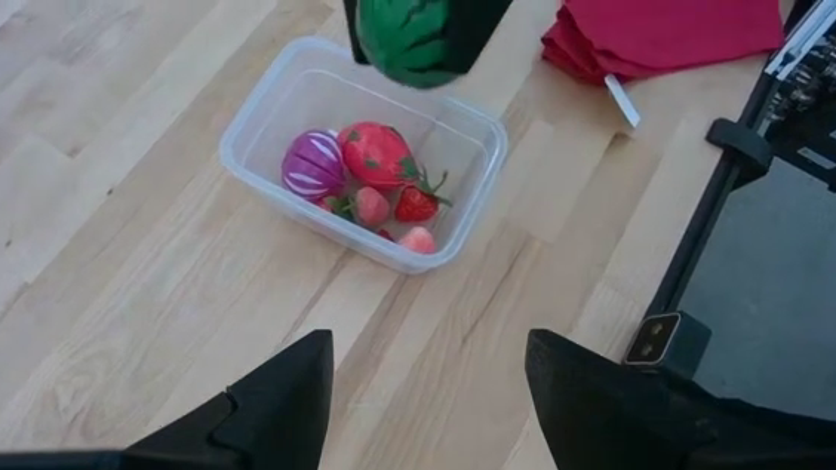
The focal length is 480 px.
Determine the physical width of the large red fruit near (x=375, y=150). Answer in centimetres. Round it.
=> To grasp the large red fruit near (x=375, y=150), the gripper must open about 5 cm.
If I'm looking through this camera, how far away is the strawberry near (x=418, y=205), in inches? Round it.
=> Along the camera's viewing axis, the strawberry near (x=418, y=205) is 14 in out.
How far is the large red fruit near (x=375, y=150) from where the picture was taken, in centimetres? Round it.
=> The camera sees the large red fruit near (x=375, y=150) at a depth of 36 cm.
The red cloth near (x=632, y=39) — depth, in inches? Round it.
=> The distance from the camera to the red cloth near (x=632, y=39) is 17 in.
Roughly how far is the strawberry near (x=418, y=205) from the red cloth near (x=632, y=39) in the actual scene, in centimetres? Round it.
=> The segment joining the strawberry near (x=418, y=205) and the red cloth near (x=632, y=39) has a length of 26 cm.
